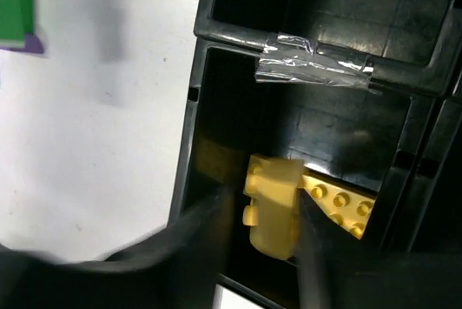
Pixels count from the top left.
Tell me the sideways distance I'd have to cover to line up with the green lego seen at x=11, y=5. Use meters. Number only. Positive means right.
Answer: -0.177
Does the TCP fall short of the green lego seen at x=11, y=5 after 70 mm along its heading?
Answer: Yep
